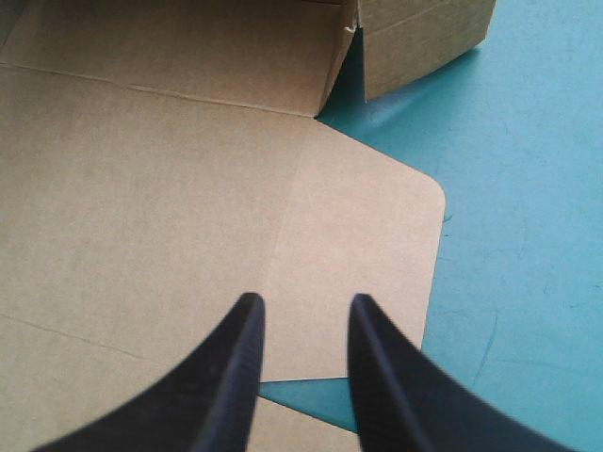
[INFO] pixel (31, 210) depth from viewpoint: 34cm.
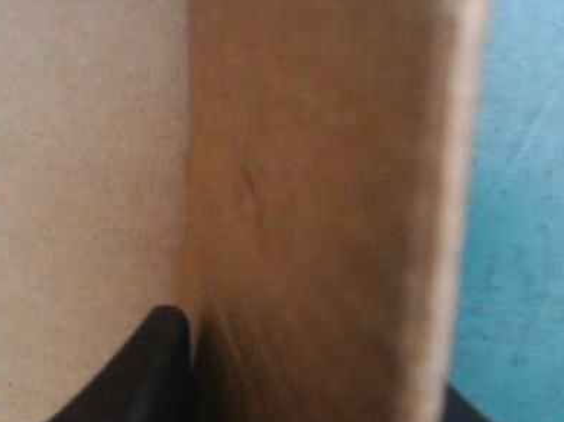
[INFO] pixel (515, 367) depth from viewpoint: 17cm.
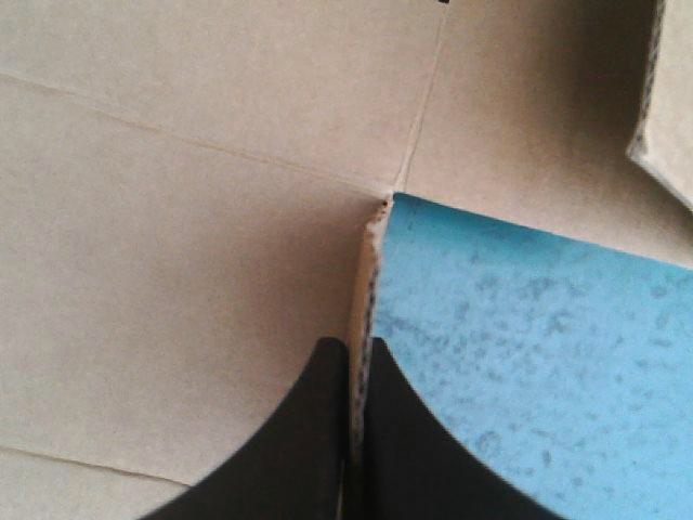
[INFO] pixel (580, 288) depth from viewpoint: 20cm.
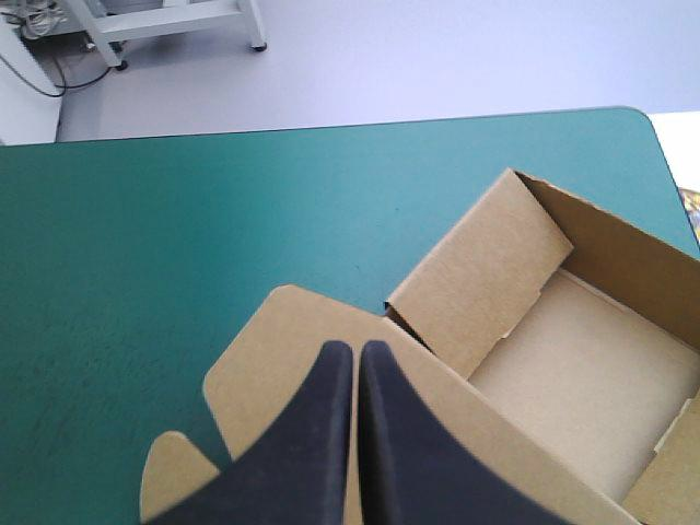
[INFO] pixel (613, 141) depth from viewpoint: 65cm.
